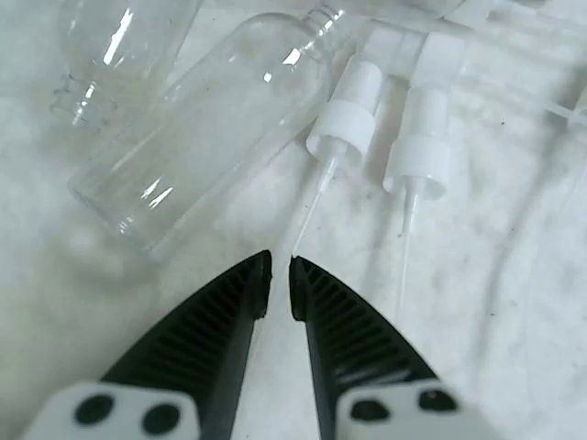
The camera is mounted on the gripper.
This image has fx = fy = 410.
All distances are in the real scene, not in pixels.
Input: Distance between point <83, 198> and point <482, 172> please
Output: ~16.2cm.
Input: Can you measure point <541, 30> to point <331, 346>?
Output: ~18.5cm.
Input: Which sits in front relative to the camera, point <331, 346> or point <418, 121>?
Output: Point <331, 346>.
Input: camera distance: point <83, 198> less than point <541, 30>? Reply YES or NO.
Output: YES.
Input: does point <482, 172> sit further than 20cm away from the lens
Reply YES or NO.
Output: NO.
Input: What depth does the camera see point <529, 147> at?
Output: ~17.7cm.
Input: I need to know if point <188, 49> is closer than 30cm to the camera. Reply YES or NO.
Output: YES.
